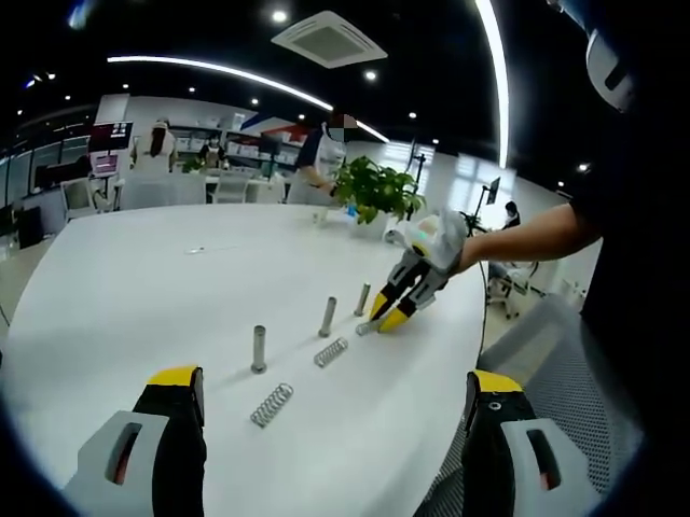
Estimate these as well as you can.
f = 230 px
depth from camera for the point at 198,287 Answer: Around 13.1 inches.
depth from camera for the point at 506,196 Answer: Around 147.5 inches.
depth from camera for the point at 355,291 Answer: Around 18.0 inches.
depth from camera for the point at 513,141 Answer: Around 109.0 inches.
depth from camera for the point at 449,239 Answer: Around 10.2 inches.
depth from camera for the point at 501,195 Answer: Around 149.6 inches.
